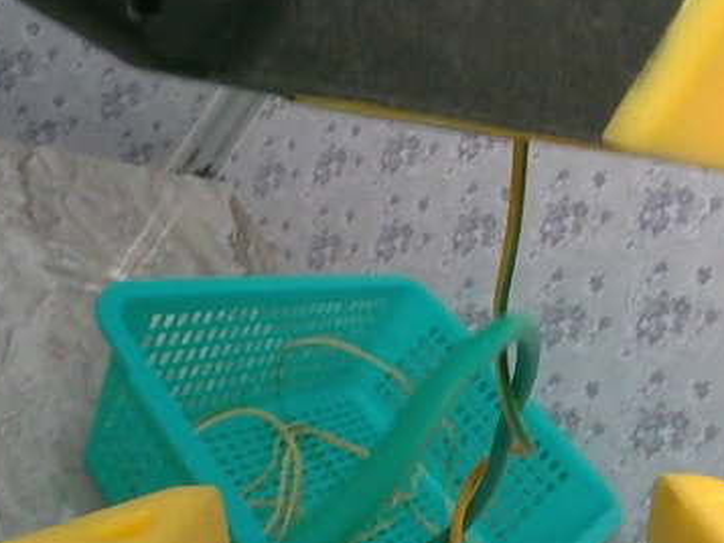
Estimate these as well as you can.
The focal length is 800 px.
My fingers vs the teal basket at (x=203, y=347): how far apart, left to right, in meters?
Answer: 0.141 meters to the left
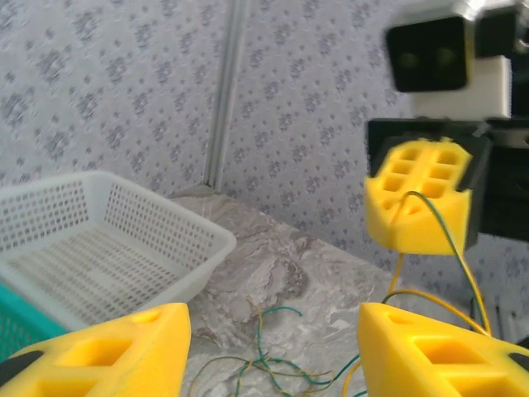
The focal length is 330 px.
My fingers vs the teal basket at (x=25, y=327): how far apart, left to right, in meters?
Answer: 0.242 meters to the left
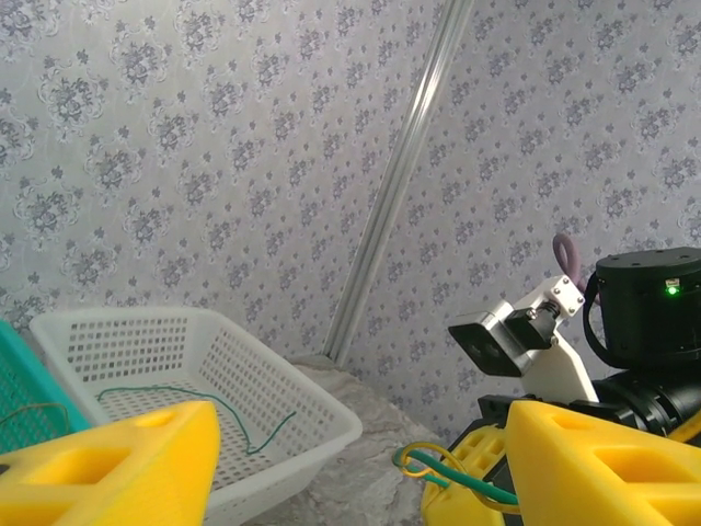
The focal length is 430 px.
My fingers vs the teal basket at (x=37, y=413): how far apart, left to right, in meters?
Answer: 0.290 meters to the left
